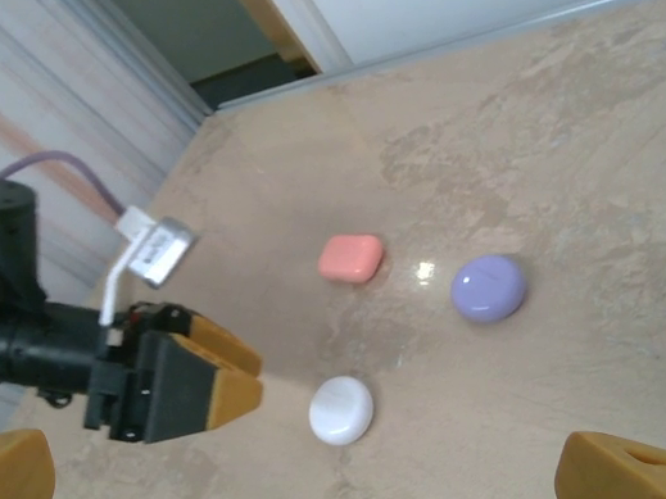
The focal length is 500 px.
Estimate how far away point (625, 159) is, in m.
0.353
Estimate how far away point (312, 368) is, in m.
0.419
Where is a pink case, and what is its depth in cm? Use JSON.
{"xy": [350, 258], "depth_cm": 43.8}
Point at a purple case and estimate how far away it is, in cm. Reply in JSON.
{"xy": [489, 287], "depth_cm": 33.8}
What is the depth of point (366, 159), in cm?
53.8
